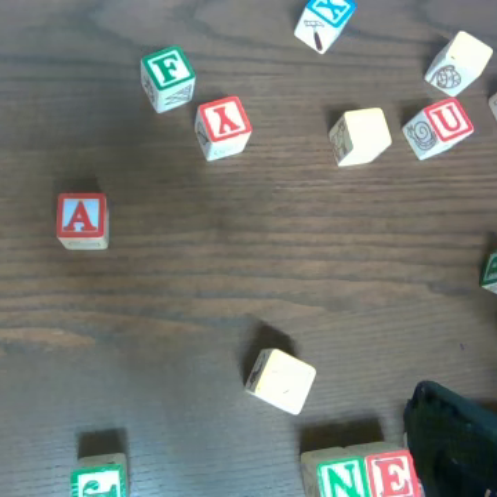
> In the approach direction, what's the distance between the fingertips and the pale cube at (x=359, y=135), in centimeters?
24.9 cm
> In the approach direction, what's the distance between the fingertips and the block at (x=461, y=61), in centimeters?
29.9 cm
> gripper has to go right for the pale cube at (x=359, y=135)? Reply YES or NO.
YES
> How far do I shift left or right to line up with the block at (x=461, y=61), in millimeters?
211 mm right
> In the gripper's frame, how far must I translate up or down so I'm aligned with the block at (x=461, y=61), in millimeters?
51 mm up
